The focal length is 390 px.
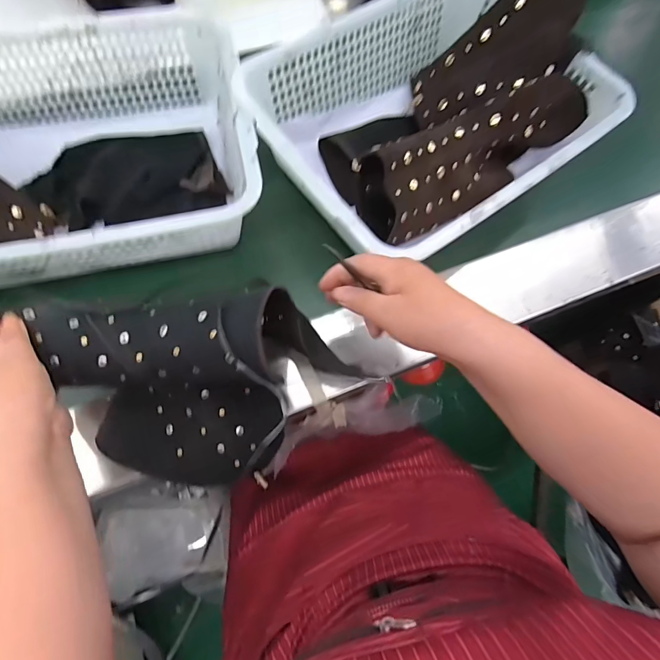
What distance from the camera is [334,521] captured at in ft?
1.433

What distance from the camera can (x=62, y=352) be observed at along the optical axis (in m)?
0.328

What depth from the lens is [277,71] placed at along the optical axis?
44.8 centimetres

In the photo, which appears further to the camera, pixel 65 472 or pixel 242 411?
pixel 242 411

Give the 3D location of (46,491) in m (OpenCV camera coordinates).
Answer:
(-0.190, 0.108, 0.260)

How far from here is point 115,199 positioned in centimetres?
46.5

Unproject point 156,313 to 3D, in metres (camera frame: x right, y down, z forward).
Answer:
(-0.150, -0.014, 0.335)

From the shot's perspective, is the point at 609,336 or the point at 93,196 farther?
the point at 609,336

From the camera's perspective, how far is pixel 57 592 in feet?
0.770

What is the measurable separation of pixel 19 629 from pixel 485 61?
68.7cm

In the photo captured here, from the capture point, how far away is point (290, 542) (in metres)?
0.436

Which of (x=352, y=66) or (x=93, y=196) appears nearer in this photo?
(x=93, y=196)

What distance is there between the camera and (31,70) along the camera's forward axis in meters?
0.466

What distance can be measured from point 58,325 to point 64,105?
0.352m

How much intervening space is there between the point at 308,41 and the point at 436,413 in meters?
0.533

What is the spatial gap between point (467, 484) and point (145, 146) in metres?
0.568

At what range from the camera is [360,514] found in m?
0.439

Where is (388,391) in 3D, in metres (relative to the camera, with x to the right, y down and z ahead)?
(0.081, 0.084, 0.535)

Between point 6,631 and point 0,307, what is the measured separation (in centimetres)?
23.2

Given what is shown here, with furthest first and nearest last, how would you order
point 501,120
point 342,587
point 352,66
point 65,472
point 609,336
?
point 609,336, point 352,66, point 501,120, point 342,587, point 65,472

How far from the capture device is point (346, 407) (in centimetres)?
43.8

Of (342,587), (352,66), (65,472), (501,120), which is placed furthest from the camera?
(352,66)

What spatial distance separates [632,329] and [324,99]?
21.23 inches
